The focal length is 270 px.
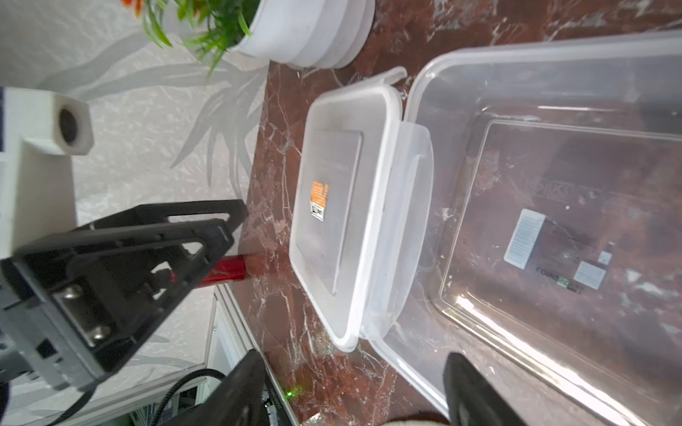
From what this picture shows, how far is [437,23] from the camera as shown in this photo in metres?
0.217

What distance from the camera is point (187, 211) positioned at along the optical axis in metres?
0.221

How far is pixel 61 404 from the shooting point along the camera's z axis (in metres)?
0.560

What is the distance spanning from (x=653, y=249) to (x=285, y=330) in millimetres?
396

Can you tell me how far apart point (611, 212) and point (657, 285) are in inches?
1.46

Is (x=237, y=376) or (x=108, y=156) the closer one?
(x=237, y=376)

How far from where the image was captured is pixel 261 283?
47.4 cm

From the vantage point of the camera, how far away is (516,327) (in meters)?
0.179

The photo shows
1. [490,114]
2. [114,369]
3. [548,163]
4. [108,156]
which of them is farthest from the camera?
[108,156]

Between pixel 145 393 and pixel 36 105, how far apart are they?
28.37 inches

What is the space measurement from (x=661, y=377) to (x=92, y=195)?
651 millimetres

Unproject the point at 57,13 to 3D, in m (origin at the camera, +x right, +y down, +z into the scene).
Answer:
(-0.357, -0.236, 0.353)

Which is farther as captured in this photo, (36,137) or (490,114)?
(490,114)

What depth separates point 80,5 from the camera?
1.183 ft

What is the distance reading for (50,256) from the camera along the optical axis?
123mm

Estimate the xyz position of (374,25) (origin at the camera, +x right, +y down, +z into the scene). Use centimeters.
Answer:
(3.4, -17.5, 26.9)

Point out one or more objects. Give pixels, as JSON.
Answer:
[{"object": "clear greyish lunch box", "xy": [580, 225]}]

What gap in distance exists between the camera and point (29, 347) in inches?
5.19
